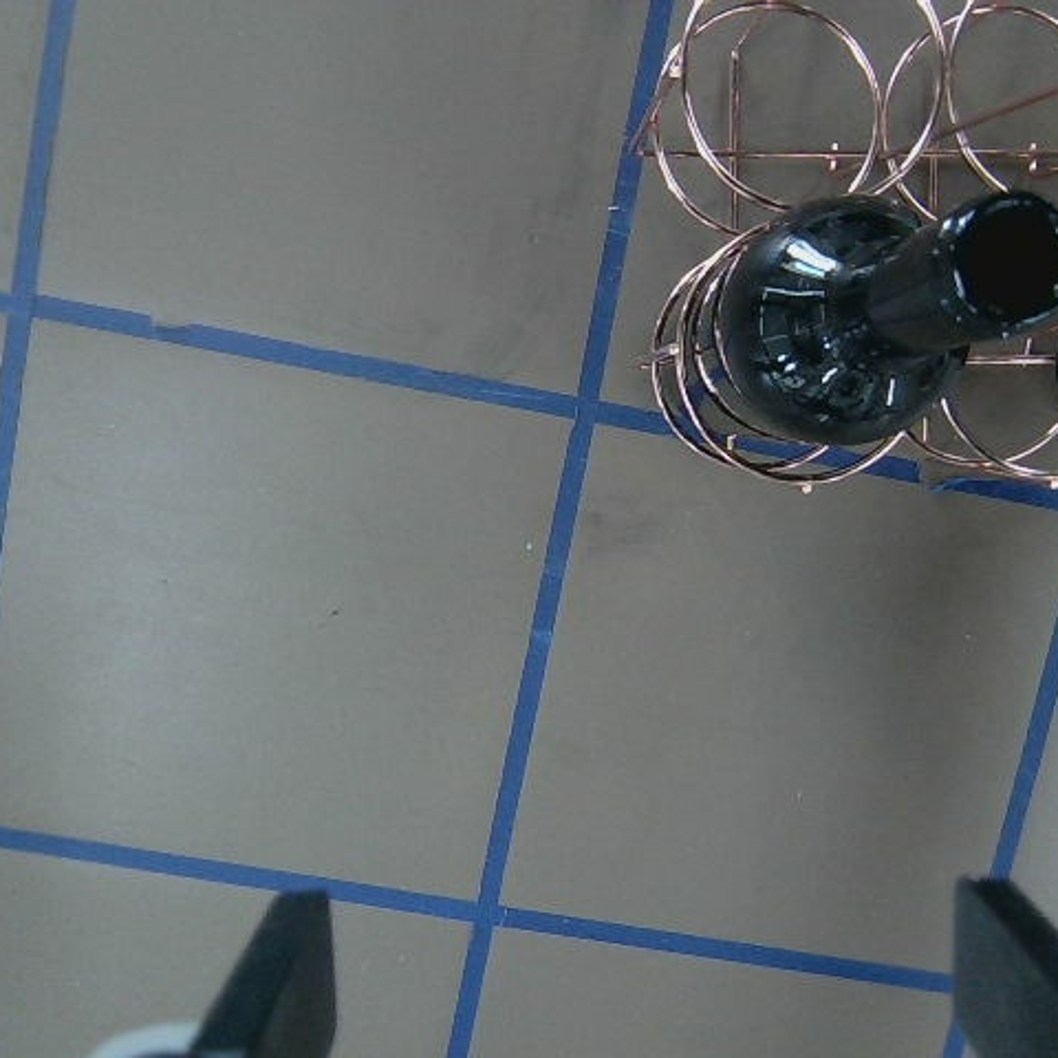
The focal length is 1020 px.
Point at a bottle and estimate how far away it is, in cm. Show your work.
Pixel: (856, 303)
Edge pixels: (894, 204), (901, 429)
Span in the image = √((901 − 894)² + (429 − 204)²) = 225 px
Real span ≈ 6.2 cm
Distance from the camera = focal length × real span / span in the image = 1020 × 6.2 / 225 = 28.1 cm
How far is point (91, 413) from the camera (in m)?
0.438
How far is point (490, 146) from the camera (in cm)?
43.1
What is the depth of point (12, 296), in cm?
43.0
